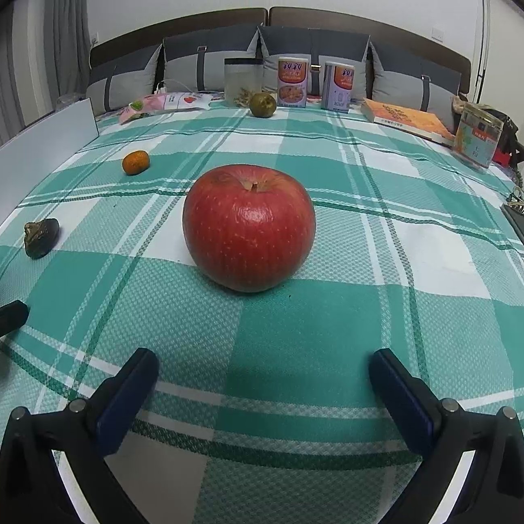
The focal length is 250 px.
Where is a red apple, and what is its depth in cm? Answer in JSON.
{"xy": [248, 219], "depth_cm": 10.1}
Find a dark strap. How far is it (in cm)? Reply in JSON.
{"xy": [201, 81], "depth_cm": 97.1}
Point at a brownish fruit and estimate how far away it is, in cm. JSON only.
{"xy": [137, 160], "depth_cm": 22.4}
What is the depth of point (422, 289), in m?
0.135
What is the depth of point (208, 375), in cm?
10.4
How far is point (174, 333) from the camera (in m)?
0.117
